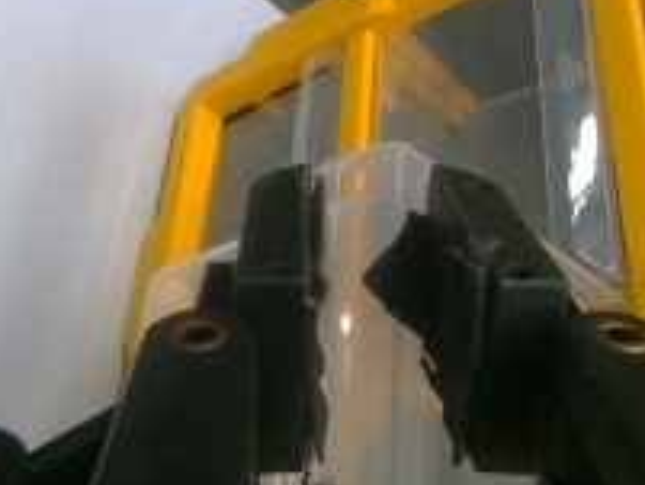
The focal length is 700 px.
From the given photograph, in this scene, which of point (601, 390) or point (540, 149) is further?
point (540, 149)

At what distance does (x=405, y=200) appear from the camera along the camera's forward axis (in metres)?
0.101

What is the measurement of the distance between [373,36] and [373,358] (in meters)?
0.194

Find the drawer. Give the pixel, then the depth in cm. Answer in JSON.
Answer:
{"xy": [377, 335], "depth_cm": 9.8}

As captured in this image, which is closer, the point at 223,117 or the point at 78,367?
the point at 78,367

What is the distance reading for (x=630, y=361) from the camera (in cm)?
6.9

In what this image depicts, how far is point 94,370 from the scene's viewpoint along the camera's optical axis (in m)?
0.280

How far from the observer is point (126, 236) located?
30.4 cm

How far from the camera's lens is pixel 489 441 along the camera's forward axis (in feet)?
0.266

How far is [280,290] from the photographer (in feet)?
0.254

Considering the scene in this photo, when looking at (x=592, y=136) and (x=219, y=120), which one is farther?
(x=219, y=120)

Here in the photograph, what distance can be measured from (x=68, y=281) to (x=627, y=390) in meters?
0.250

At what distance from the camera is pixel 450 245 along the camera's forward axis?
89 mm

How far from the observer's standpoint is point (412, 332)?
0.097 m

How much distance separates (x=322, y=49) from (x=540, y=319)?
8.67 inches

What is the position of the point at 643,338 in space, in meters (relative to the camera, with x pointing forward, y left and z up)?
(0.074, -0.033, -0.010)

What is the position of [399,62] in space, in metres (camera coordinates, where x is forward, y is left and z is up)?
(0.255, -0.028, 0.067)

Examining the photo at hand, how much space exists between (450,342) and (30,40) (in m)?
0.264
